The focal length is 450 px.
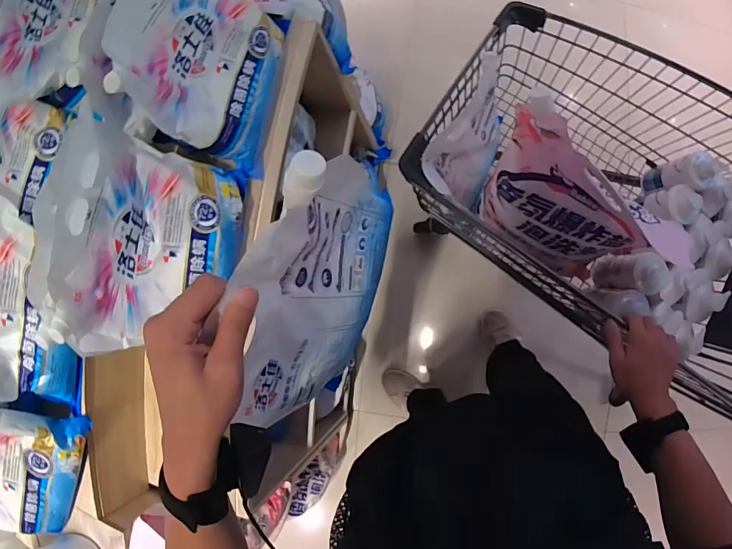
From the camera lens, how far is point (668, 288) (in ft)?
2.206

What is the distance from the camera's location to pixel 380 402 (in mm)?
1371

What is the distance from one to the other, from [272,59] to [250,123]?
108 millimetres

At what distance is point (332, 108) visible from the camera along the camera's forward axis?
0.986 m

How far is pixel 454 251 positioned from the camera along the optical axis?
4.412 feet

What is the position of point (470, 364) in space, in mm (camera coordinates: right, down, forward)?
(301, 269, 1299)

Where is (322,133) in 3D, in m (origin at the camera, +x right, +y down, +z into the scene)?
(-0.108, -0.324, 1.018)

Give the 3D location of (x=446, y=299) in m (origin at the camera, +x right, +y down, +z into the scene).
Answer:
(0.246, 0.078, 1.388)

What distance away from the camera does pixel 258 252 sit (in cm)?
28.3

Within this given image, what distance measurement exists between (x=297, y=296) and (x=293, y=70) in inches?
17.30

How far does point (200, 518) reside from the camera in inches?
10.76

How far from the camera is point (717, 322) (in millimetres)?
667

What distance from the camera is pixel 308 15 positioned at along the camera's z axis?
0.683 metres

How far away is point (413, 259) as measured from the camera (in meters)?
1.381

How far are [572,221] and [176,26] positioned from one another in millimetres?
631

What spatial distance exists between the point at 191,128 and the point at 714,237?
2.857 feet

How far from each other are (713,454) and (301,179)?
1784mm
